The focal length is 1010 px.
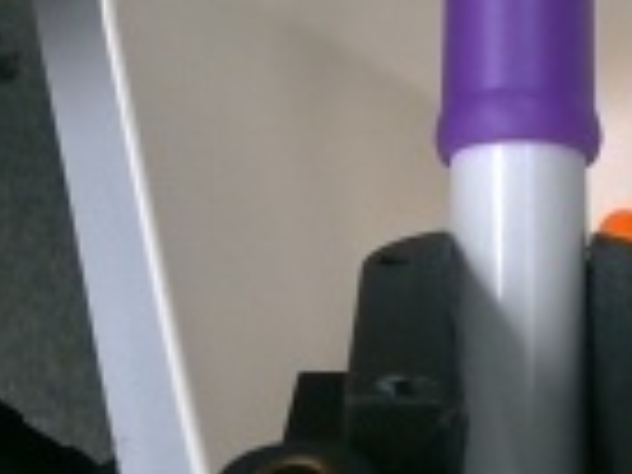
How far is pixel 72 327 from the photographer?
3.858ft

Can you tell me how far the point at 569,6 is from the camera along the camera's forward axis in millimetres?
103

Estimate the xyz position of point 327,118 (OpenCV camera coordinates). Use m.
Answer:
(0.003, -0.026, 0.225)

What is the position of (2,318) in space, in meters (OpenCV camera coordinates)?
(-0.361, 0.095, 1.217)

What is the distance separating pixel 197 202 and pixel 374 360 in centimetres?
8.7

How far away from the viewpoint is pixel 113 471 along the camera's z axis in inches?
20.70

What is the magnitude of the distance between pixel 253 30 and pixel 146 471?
0.153m

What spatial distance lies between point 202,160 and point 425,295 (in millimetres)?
87

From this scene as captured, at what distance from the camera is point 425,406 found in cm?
7.3

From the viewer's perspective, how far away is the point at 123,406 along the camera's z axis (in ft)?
1.023

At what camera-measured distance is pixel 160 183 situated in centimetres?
15.3

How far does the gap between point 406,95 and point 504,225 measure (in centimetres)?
15.8

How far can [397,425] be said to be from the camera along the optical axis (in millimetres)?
73

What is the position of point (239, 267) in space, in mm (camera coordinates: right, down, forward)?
(-12, 5, 166)

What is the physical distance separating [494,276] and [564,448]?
0.056 feet

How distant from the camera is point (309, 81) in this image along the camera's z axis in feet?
0.719

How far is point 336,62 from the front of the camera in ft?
0.744
